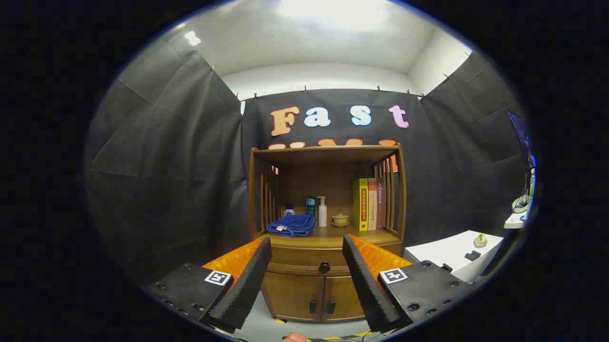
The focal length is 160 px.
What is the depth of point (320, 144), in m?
1.437
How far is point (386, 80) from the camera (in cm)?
168.6
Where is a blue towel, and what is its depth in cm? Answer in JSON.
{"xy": [299, 223], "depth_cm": 67.5}
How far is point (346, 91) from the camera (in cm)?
154.4
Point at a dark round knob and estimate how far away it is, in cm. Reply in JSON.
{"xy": [324, 267], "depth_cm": 46.9}
